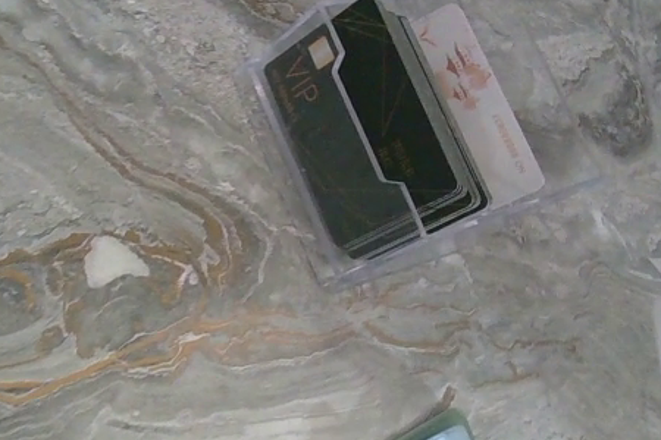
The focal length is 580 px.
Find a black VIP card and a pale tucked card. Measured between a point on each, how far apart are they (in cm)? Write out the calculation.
Black VIP card: at (367, 211), depth ≈ 22.7 cm
Pale tucked card: at (511, 173), depth ≈ 23.4 cm
Difference across the image ≈ 6.2 cm
Depth difference = 23.4 - 22.7 = 0.7 cm
Distance = sqrt(difference across the image^2 + depth difference^2) = sqrt(6.2^2 + 0.7^2) = 6.2 cm
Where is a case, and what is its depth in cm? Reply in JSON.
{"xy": [413, 119], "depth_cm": 21.6}
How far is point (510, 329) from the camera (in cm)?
28.4
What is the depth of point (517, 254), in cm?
30.7
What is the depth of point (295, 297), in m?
0.229
